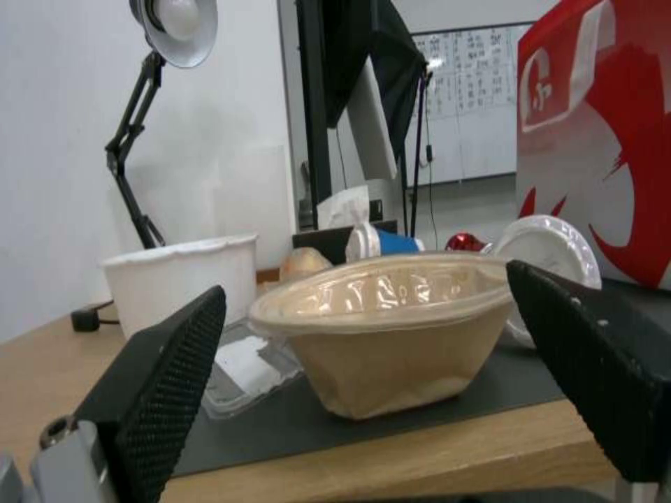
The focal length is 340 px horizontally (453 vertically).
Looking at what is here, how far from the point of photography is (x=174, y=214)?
0.790m

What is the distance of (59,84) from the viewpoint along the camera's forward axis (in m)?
0.736

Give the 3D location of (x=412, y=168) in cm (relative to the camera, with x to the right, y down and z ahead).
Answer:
(58.5, -51.0, 268.8)

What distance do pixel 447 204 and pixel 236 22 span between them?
2591mm

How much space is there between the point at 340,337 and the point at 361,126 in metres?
1.275

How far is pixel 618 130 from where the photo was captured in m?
0.419

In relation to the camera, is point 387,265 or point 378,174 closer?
point 387,265

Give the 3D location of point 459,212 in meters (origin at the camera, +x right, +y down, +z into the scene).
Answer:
(1.100, -0.292, 3.081)

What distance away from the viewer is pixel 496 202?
3115 millimetres

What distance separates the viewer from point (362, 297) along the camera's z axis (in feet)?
0.994

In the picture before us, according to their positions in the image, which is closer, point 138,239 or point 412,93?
point 138,239

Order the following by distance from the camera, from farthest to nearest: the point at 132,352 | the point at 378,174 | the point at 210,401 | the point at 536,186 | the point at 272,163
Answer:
the point at 378,174 > the point at 272,163 > the point at 536,186 > the point at 210,401 > the point at 132,352

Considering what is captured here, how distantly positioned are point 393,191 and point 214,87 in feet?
7.495

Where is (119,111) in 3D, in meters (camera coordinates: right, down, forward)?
(-0.494, -0.243, 0.758)

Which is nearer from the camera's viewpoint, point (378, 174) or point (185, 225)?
point (185, 225)

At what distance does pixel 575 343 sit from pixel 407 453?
0.433ft

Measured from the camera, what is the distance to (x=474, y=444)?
20.1 centimetres

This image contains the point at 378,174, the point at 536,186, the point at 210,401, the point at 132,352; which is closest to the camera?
the point at 132,352

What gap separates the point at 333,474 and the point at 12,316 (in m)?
0.942

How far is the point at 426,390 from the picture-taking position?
22.6 centimetres

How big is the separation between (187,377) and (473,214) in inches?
128.98

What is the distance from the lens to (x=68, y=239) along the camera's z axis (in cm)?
76.8

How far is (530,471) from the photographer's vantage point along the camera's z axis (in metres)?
0.190
